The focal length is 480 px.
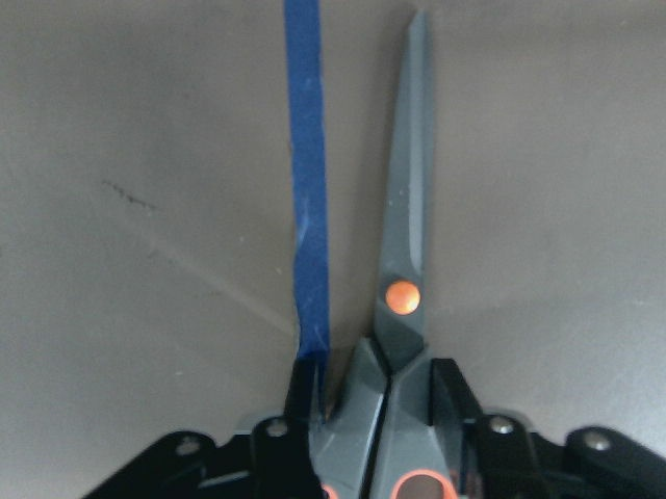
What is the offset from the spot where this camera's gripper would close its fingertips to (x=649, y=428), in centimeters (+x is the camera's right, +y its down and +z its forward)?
(9.3, 0.2, 0.0)

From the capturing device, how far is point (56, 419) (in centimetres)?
14.9

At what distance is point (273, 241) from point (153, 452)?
0.212 ft

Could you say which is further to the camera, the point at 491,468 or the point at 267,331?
the point at 267,331

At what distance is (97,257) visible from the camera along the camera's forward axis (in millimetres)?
143

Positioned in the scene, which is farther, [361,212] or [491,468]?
[361,212]

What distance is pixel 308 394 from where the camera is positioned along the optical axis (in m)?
0.14

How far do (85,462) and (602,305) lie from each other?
0.17m

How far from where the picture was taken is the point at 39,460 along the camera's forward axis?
15.1 centimetres

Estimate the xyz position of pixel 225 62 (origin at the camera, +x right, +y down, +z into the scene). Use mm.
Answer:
(-32, -53, 137)

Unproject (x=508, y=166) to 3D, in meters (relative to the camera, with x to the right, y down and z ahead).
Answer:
(0.052, -0.025, 0.145)

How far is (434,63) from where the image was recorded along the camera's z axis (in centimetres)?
14.0

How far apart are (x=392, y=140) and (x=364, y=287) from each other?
45mm

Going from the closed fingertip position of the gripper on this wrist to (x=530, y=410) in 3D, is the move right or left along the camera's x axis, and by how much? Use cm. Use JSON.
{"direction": "right", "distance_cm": 5.1}

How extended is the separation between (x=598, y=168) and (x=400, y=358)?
0.08 m

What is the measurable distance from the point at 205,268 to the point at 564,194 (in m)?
0.11

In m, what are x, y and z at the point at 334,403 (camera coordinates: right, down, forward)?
(-0.001, 0.050, 0.153)

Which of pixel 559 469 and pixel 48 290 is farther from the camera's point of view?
pixel 48 290

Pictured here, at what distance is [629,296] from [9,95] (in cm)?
19.5

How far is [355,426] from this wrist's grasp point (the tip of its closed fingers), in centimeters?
1.5

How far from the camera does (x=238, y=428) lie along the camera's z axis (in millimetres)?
148

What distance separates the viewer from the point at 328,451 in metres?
0.15

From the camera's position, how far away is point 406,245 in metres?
0.14

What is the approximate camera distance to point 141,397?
0.490ft
